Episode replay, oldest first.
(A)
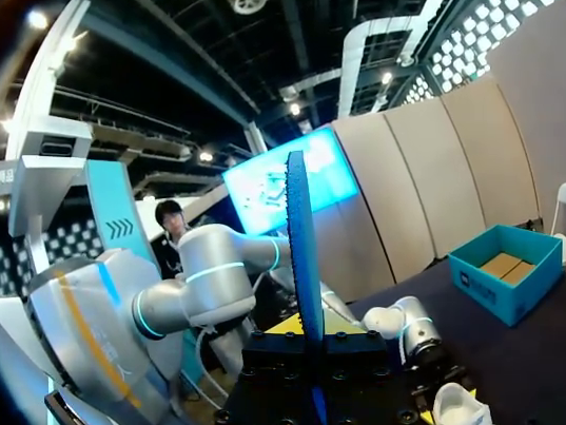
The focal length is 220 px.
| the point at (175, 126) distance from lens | 4.5 m |
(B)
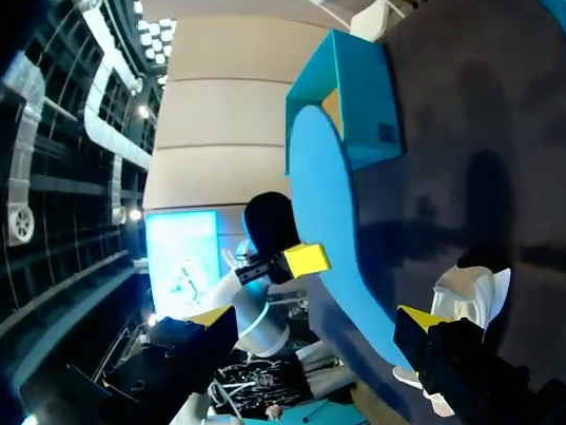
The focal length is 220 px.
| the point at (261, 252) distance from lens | 0.3 m |
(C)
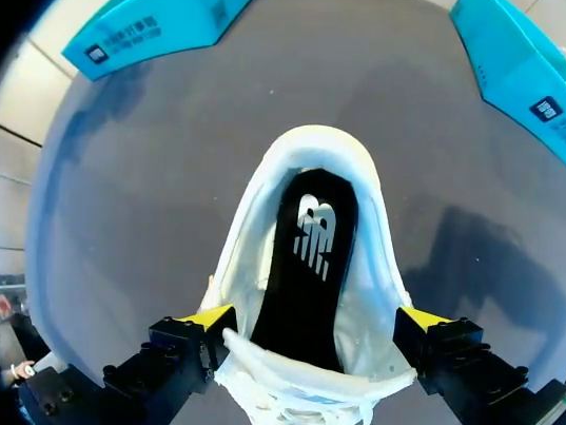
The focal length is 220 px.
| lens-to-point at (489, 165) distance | 0.2 m |
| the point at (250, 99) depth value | 0.2 m |
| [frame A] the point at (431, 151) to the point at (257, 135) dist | 4.5 m |
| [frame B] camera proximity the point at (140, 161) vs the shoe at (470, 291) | the shoe at (470, 291) |
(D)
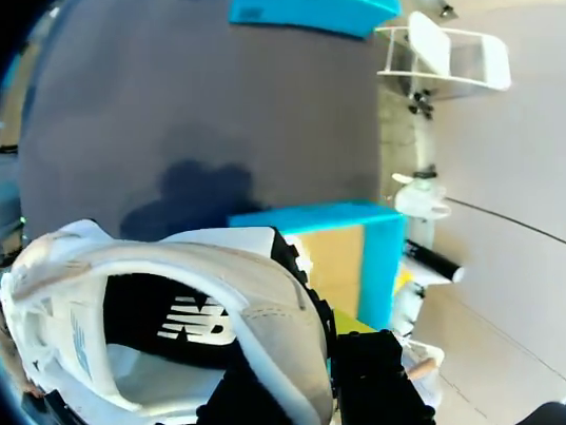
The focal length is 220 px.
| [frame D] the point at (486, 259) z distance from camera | 1.0 m |
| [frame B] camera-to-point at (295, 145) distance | 0.2 m |
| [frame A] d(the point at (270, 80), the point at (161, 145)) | 3.0 m |
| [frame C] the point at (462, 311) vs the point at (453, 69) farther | the point at (453, 69) |
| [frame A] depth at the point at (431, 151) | 1.9 m |
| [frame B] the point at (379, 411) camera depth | 1.3 m |
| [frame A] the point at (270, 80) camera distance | 4.7 m |
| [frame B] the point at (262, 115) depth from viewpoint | 2.2 m |
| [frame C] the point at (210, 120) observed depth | 0.2 m |
